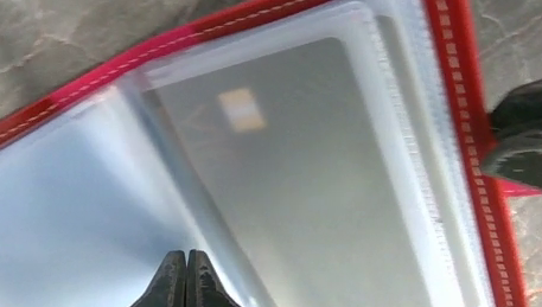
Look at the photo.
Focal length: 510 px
Prompt: From the camera's viewpoint, is the spot at [252, 142] closer in than the spot at [448, 38]? Write 1 for yes and 0 for no.
Response: 0

Prompt: Find the distance between the spot at [321, 238] and the camera.
Response: 5.4in

Prompt: Which of these two is further from the camera: the spot at [491, 165], the spot at [59, 167]?
Response: the spot at [59, 167]

Prompt: Please report the distance between the lens and the spot at [218, 155].
Response: 5.2in

Prompt: Quick one: depth of the spot at [434, 174]?
Response: 4.7in

Prompt: distance from the spot at [218, 155] to the spot at [448, 38]?
Response: 2.3in

